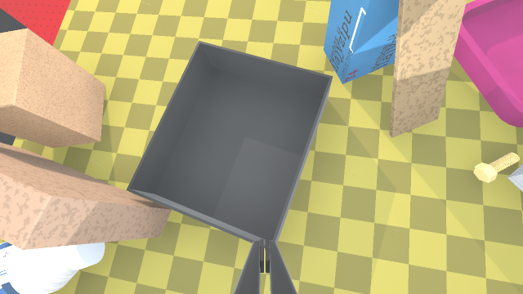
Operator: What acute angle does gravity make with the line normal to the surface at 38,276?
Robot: 43°
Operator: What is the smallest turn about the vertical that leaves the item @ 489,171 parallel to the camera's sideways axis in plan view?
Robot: 27°
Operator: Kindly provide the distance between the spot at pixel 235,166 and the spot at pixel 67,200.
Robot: 0.13 m
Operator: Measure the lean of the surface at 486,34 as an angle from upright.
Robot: 90°
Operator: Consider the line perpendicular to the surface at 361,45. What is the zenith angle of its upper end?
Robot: 90°
